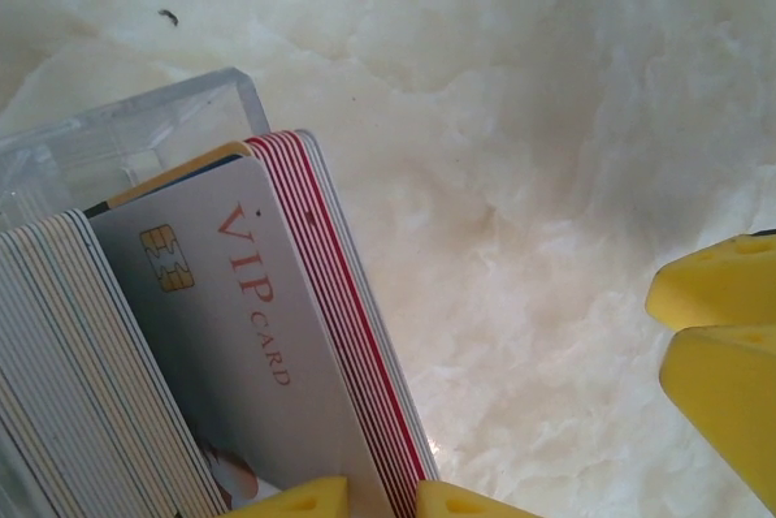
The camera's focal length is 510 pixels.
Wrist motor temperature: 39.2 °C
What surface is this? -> It is a pale, cream-coloured surface with a marble-like pattern.
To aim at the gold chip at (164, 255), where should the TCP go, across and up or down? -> 36 mm left and 44 mm up.
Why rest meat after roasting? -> Resting lets the juices settle back into the meat so it stays moist when cut.
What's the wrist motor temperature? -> 39.2 °C
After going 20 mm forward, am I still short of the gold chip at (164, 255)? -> No.
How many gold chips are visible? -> Just one
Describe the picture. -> Stacks of plastic cards, one printed with a chip and lettering, sit by a clear plastic box, with yellow gripper fingers at the edges.
